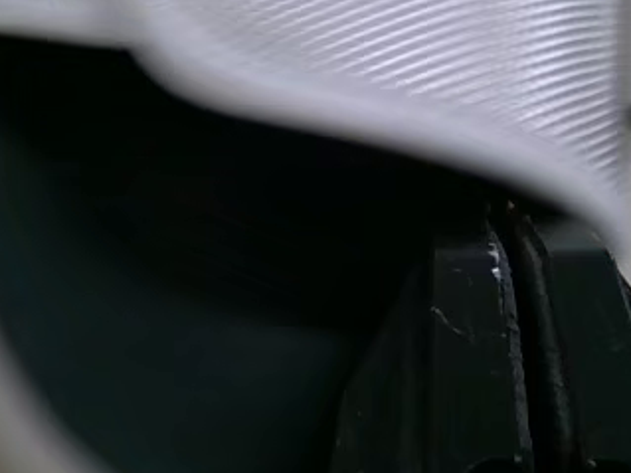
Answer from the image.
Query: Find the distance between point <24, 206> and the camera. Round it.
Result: Looks like 4 in.
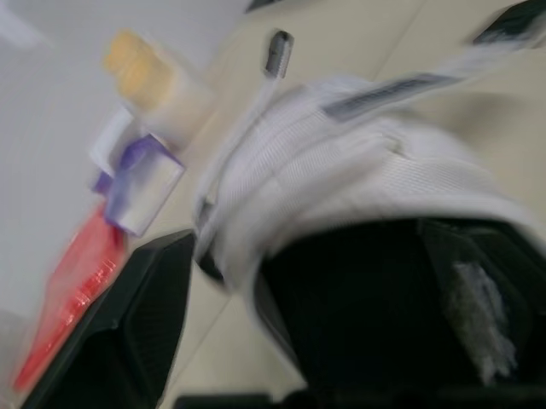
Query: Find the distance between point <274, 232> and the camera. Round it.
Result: Looks like 4 in.
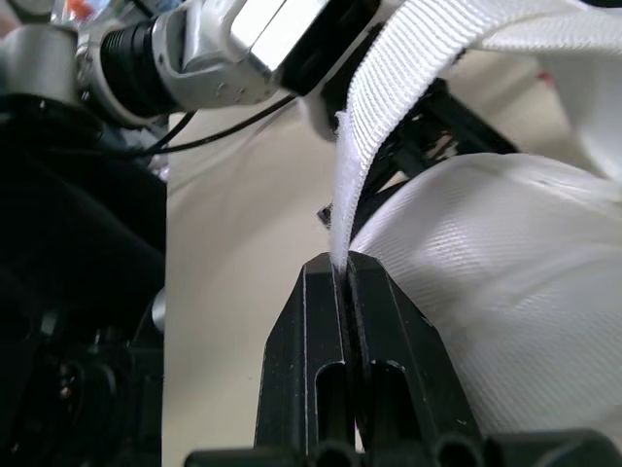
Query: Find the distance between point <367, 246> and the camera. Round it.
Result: Looks like 4 in.
